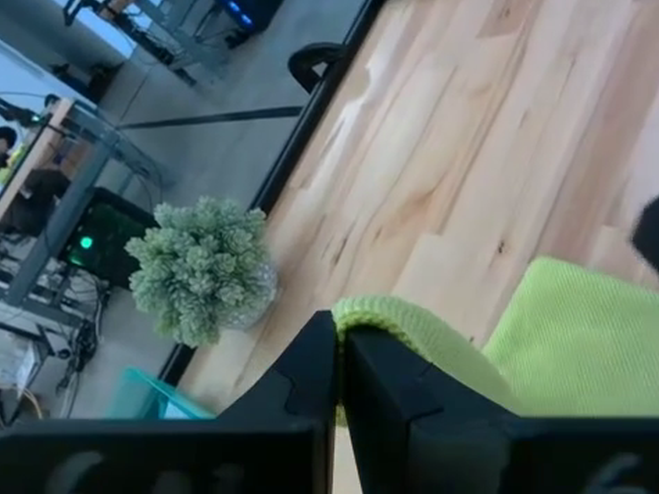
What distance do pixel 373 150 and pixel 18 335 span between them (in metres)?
3.141

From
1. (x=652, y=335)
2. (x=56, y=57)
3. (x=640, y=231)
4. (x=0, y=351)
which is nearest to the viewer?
(x=640, y=231)

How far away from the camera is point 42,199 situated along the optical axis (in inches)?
98.54

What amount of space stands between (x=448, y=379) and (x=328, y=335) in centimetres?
2.6

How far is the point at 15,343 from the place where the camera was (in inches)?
113.08

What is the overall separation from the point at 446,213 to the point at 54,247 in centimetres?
263.7

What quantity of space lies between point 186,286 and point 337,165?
0.228m

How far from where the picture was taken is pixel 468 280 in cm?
34.7

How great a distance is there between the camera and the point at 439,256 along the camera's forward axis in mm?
375

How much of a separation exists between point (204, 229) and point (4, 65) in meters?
4.362

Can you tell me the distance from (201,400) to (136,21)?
3.334 m

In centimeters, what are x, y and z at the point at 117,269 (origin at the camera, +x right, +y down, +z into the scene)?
(-125.7, 13.6, 255.1)

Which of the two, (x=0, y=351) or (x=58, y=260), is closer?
(x=58, y=260)

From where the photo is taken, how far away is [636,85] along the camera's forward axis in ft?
1.108

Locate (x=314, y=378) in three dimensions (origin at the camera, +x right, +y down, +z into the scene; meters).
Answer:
(-0.003, 0.020, 0.069)

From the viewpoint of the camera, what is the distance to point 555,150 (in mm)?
353

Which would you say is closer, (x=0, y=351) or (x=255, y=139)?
(x=255, y=139)

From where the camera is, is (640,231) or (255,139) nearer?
(640,231)

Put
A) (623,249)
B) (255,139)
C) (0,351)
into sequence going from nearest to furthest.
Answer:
(623,249) → (255,139) → (0,351)

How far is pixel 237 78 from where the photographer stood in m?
3.005

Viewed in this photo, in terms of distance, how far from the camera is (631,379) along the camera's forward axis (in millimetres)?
246

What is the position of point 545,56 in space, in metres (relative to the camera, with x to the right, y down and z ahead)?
(0.185, -0.164, 0.402)

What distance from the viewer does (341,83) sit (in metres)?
0.595
